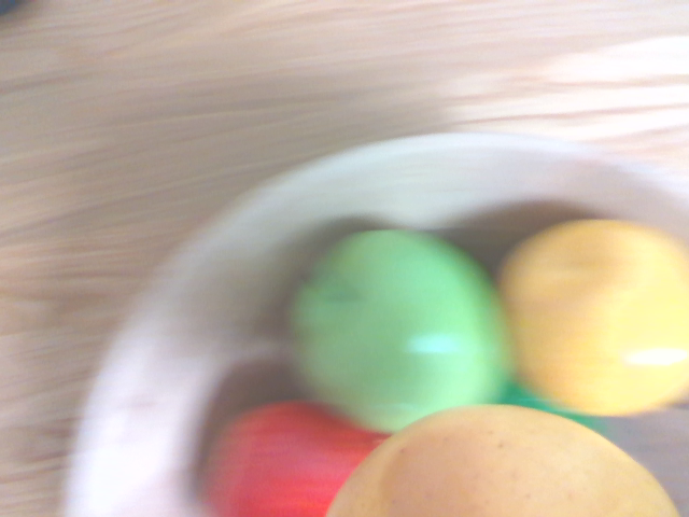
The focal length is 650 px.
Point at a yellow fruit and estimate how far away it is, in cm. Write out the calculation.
Pixel: (594, 315)
Edge pixels: (593, 221), (593, 414)
Apparent span = 414 - 221 = 193 px
Physical span ≈ 6.9 cm
Distance = focal length × physical span / apparent span = 650 × 6.9 / 193 = 23.2 cm
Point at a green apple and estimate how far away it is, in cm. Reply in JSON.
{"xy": [396, 326], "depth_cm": 23.4}
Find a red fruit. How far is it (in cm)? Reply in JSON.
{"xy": [285, 463], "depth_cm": 26.2}
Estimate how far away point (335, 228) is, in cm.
28.5
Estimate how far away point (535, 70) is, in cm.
36.2
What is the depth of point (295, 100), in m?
0.375
